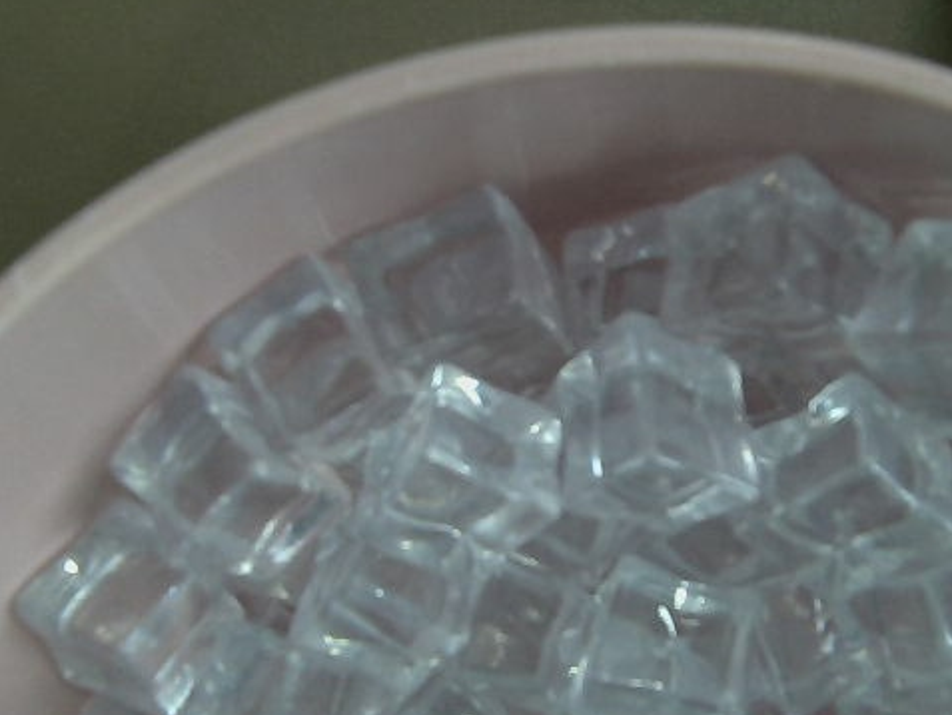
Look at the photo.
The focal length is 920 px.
<question>How wide should I open the fingers to get around the ice at pixel (122,618)?</question>
<answer>About 2.9 cm, judging by the image.</answer>
